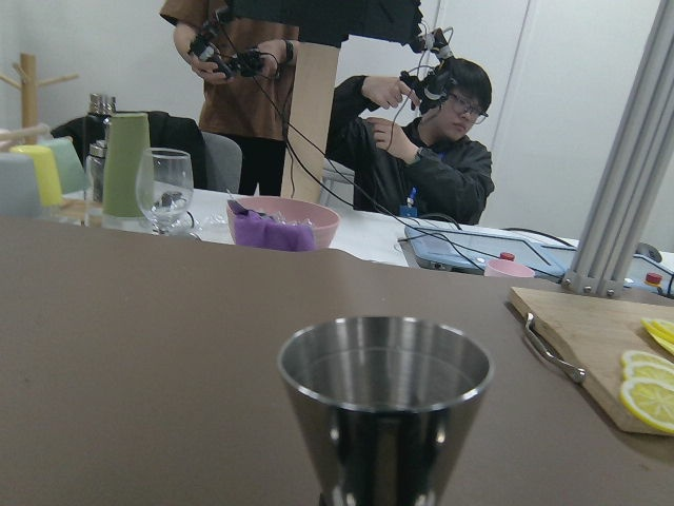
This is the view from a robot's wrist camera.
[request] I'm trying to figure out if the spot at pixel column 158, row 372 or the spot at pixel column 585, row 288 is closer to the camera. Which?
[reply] the spot at pixel column 158, row 372
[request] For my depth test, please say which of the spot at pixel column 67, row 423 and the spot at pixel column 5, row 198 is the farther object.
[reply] the spot at pixel column 5, row 198
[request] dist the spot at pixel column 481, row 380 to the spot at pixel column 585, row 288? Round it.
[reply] 52 centimeters
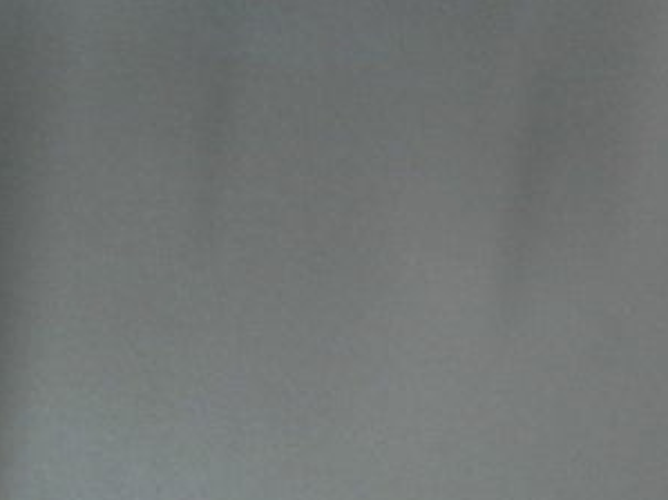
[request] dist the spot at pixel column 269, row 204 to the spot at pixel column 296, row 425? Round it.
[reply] 7 centimeters
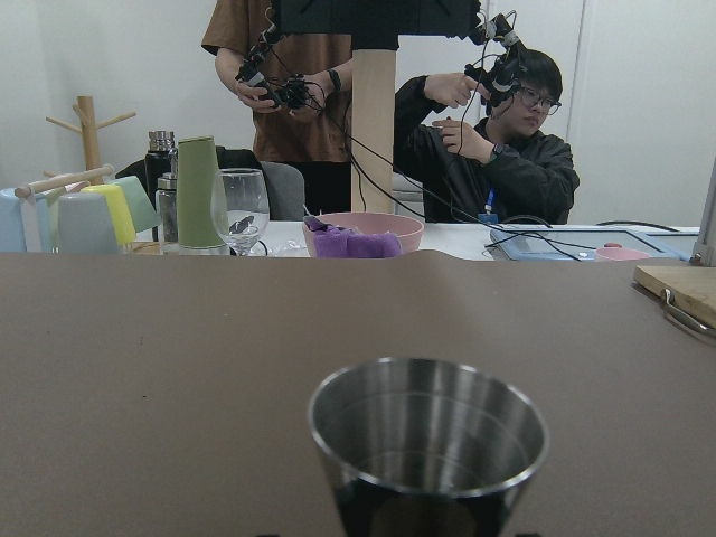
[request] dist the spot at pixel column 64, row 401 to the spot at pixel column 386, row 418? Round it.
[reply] 27 centimeters
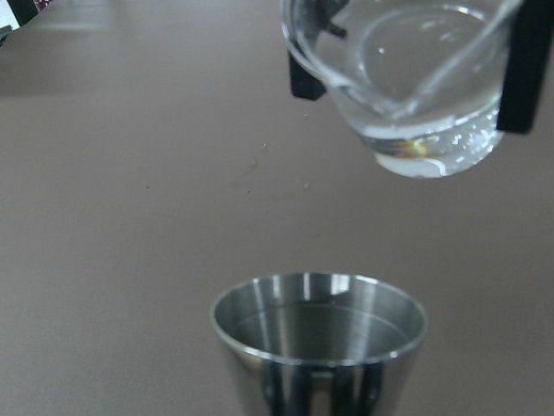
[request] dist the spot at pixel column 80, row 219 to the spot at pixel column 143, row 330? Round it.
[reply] 14 centimeters
